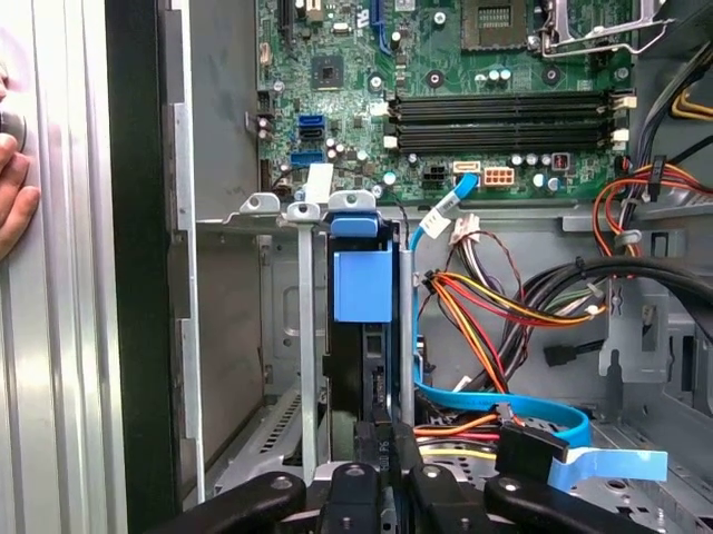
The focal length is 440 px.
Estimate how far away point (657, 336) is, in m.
0.25
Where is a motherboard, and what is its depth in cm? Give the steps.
Position in the image: (407, 94)
Edge pixels: (259, 102), (630, 102)
Span in pixels = 630 - 259 = 371 px
True span ≈ 23.6 cm
Distance from the camera = focal length × true span / span in pixels = 440 × 23.6 / 371 = 28.0 cm
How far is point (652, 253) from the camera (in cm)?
29.0
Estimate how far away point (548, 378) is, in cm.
31.3
